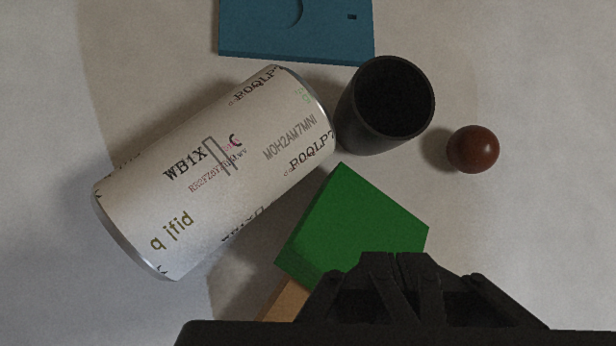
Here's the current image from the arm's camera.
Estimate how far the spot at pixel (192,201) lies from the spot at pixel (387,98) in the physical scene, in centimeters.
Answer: 16
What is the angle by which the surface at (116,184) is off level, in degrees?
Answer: 38
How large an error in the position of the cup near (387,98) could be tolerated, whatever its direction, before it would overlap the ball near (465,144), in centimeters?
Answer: 4
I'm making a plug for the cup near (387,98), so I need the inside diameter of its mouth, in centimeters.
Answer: 5
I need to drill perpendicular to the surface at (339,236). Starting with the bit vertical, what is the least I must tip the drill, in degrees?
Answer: 27
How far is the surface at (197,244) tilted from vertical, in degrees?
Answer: 37
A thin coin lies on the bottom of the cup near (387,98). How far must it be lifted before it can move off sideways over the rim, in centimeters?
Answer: 5
